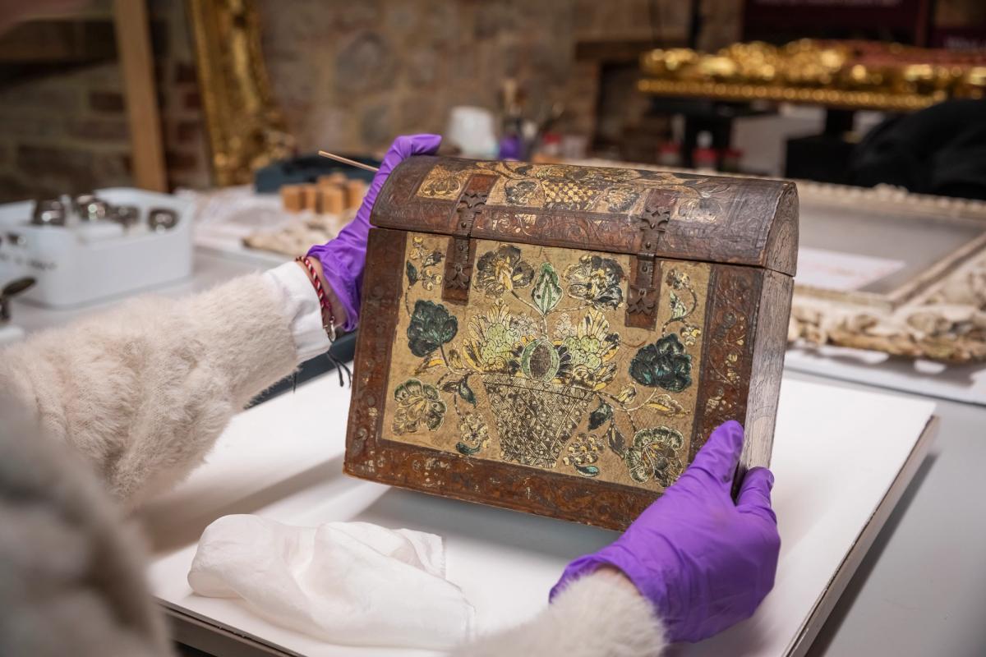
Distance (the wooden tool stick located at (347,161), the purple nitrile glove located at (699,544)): 41.1 centimetres
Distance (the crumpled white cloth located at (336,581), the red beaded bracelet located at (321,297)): 26.1 centimetres
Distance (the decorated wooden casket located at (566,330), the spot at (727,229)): 12.6 centimetres
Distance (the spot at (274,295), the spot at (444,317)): 13.6 centimetres
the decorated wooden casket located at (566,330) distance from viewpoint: 96.4 centimetres
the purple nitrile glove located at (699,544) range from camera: 84.8 centimetres
